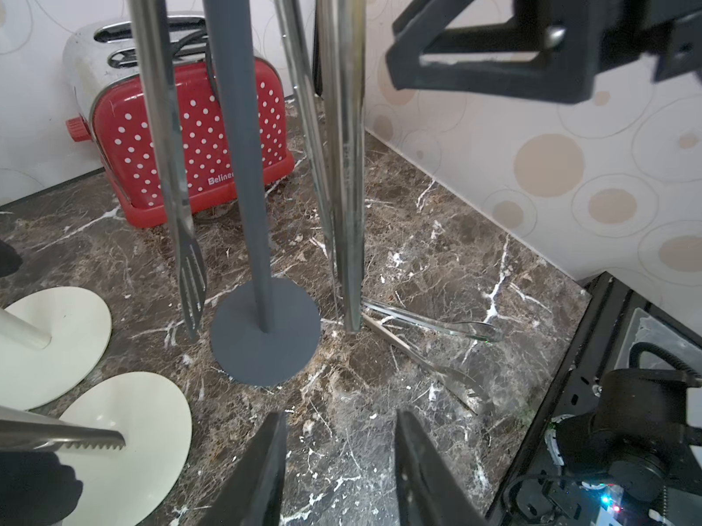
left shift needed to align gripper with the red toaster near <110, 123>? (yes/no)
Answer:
yes
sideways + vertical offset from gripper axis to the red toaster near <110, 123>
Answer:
left: 0.254 m, up: 0.070 m
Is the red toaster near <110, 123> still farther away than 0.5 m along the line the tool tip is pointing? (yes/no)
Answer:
no
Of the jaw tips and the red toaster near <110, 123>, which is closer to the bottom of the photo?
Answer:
the jaw tips
